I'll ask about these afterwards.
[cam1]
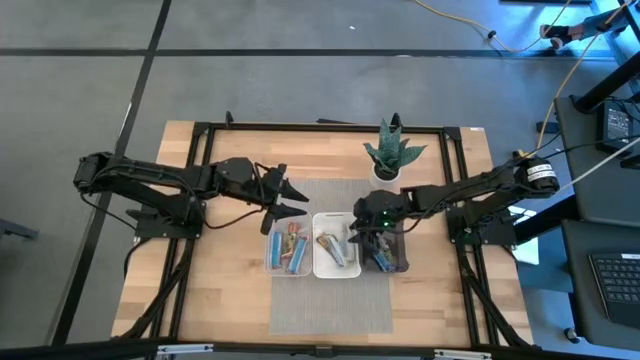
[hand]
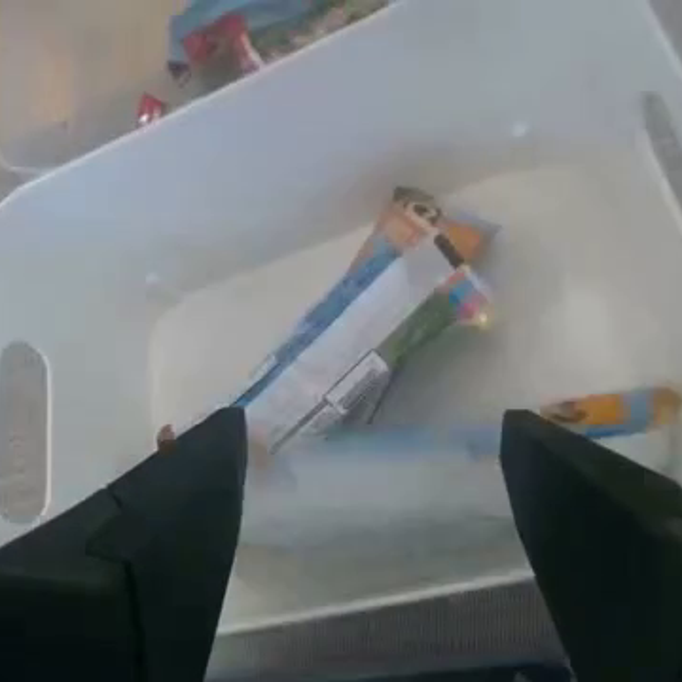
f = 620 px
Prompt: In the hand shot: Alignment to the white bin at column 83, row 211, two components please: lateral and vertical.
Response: 0.092 m left and 0.024 m up

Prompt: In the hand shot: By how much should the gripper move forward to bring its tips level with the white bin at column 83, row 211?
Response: Approximately 0.115 m

